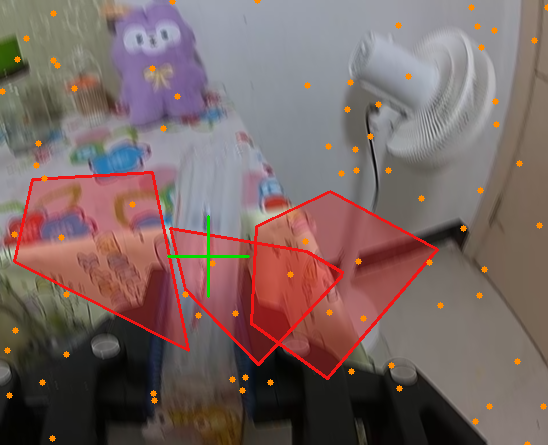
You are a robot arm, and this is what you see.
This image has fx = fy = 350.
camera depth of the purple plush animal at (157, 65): 46.2 centimeters
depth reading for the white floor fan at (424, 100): 57.0 centimeters
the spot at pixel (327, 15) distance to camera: 61.5 centimeters
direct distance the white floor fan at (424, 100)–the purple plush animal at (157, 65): 46.0 centimeters
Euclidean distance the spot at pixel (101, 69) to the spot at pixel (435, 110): 60.2 centimeters
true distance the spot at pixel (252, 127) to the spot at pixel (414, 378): 69.1 centimeters
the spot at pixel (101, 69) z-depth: 54.1 centimeters
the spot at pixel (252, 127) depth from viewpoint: 71.8 centimeters
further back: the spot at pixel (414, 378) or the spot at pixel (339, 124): the spot at pixel (339, 124)
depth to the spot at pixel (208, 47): 58.5 centimeters
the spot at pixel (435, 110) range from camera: 54.8 centimeters
